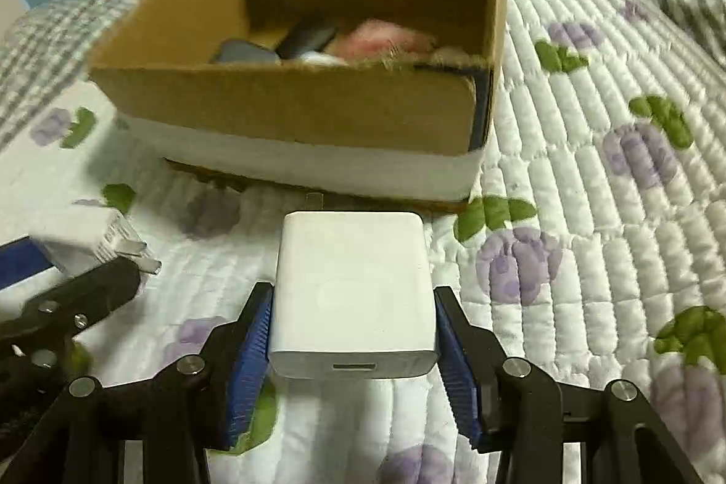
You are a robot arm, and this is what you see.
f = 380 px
<question>Suppose the white charger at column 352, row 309 and the cardboard box at column 400, row 129 traded containers that were each made to measure. Which would end up not fitting, the white charger or the cardboard box at column 400, row 129? Format: JSON</question>
<answer>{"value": "the cardboard box"}</answer>
<question>From one position equally far from both, which of the cardboard box at column 400, row 129 or the white charger would still fit entirely in the frame at a tighter zoom? Format: JSON</question>
<answer>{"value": "the white charger"}</answer>
